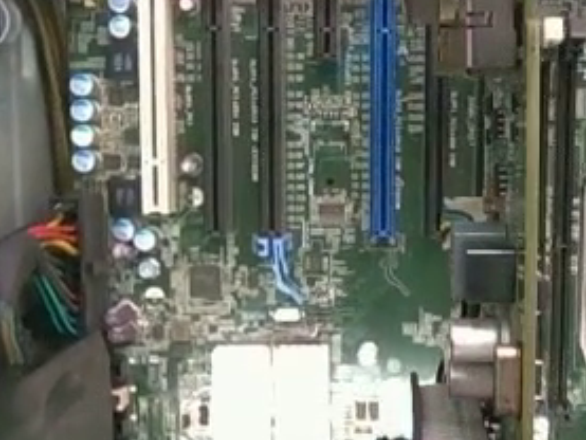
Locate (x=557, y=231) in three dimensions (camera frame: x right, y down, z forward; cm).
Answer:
(10.0, 0.4, 30.6)

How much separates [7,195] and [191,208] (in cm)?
6.3

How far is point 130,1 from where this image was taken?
30.8 centimetres

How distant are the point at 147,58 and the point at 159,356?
111mm

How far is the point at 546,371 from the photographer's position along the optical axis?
1.029ft

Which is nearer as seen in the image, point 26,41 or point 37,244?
point 37,244

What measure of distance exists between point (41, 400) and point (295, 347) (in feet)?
0.329

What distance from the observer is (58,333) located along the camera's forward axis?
29.7cm

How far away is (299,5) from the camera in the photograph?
30.9cm

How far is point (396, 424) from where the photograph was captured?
0.321 meters

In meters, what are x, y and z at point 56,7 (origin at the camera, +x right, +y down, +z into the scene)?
(-0.082, -0.075, 0.307)

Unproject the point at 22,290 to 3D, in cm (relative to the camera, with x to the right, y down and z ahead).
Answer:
(-8.1, 2.2, 26.8)

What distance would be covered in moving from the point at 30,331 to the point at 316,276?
10.1 cm

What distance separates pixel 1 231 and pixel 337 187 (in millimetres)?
115

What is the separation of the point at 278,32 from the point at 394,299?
0.108 metres

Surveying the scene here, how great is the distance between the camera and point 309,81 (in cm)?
31.2

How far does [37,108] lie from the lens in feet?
1.024

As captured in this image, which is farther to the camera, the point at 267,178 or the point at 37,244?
the point at 267,178

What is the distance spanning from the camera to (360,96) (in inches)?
12.21

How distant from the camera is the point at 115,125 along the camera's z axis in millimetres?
318
